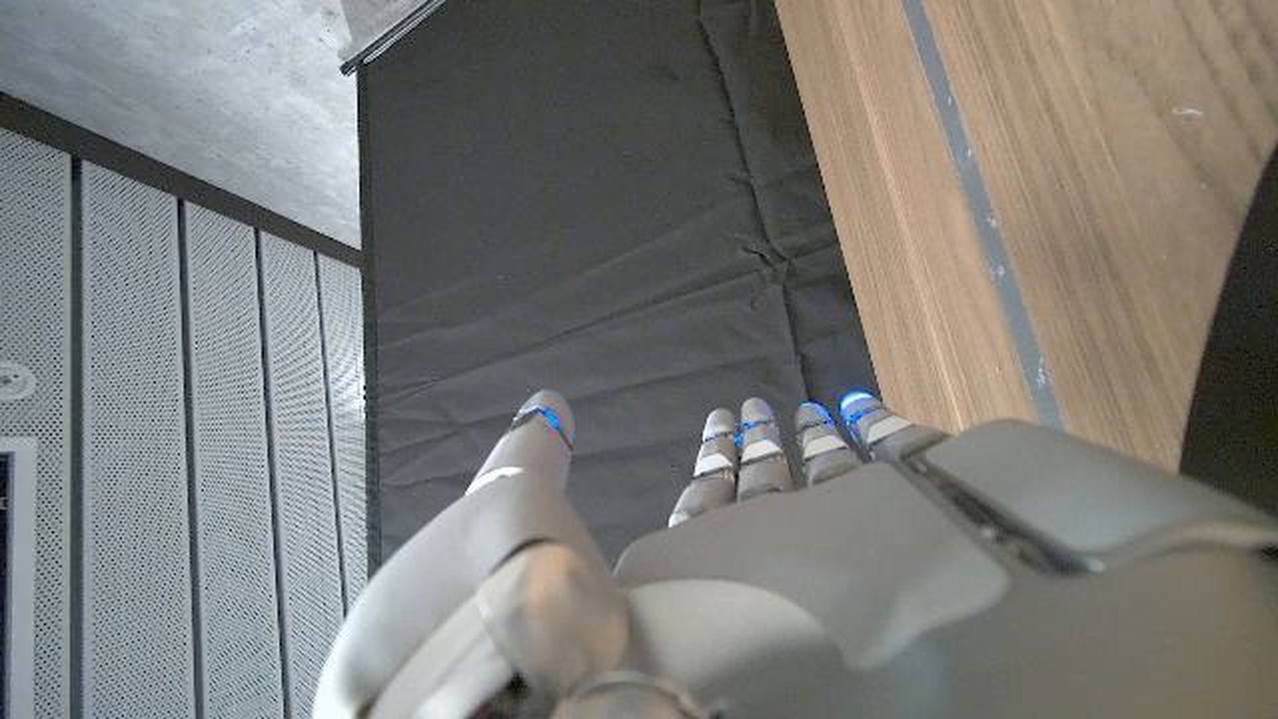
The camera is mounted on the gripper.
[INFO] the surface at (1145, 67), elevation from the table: 0 inches
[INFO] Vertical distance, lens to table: 5 inches
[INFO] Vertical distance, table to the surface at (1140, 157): 0 inches
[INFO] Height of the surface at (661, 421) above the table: 10 inches
